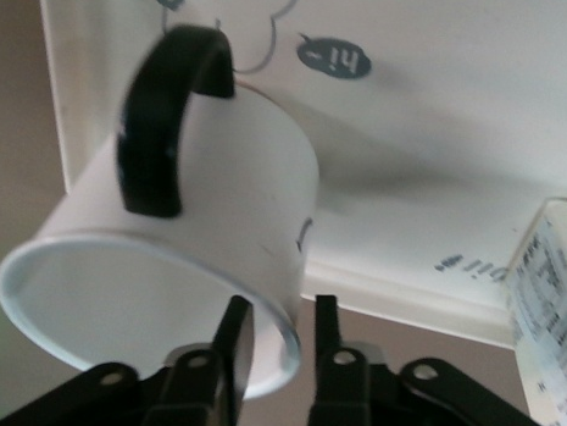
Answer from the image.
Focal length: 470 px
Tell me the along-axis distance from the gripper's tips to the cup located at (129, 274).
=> Only counting the approach direction, the cup located at (129, 274) is forward of the fingertip plane by 2.8 centimetres.
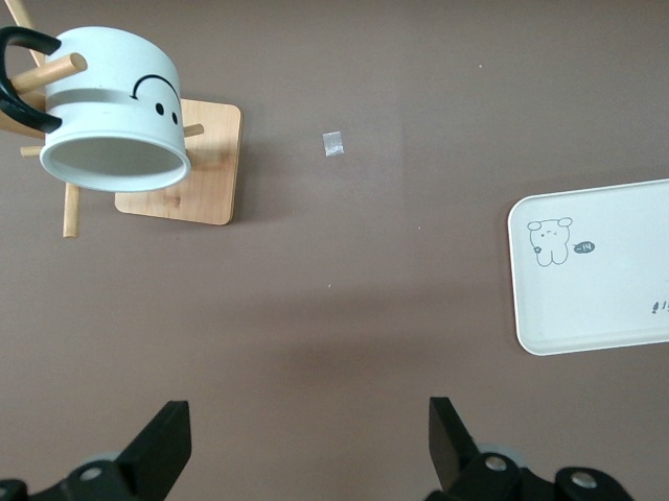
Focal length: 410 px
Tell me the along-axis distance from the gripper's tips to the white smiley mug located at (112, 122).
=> Only counting the approach direction, the white smiley mug located at (112, 122) is forward of the fingertip plane by 10.7 centimetres.
